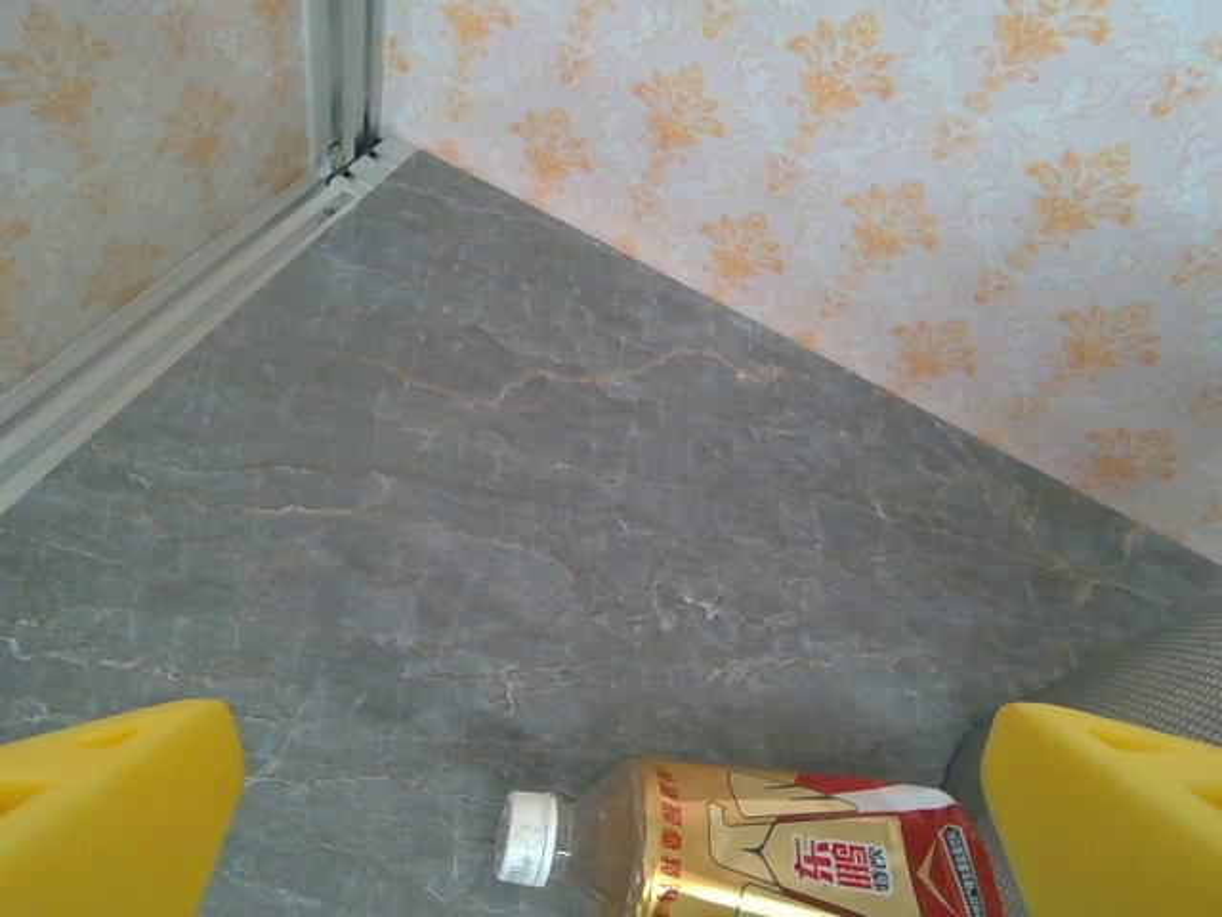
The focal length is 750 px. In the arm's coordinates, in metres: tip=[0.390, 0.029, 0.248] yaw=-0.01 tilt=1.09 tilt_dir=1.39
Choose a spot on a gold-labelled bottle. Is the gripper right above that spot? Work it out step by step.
Gold-labelled bottle: at (764, 851)
Going straight down, the gripper lands at: (422, 900)
Gap right in the image ≈ 0.109 m
Gap up in the image ≈ 0.014 m
Image right, in the arm's axes = (cos(yaw), sin(yaw)) = (cos(-0.01), sin(-0.01)) = (1.000, -0.010)
Image up, in the arm's axes = (-sin(yaw), cos(yaw)) = (0.010, 1.000)
Move = gap right * image right + gap up * image up = 0.109 * (1.000, -0.010) + 0.014 * (0.010, 1.000) = (0.109, 0.013) m
Goal = tip + move = (0.390, 0.029) + (0.109, 0.013) = (0.499, 0.042) m
Length of the move = sqrt(0.109^2 + 0.013^2) = 0.110 m
Lined up (within 0.02 m)? 0.110 >= 0.02, so no
